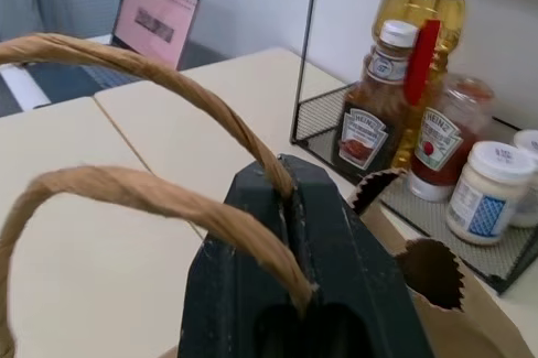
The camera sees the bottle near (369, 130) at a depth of 48.0 cm.
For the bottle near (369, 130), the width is 6.5 cm.
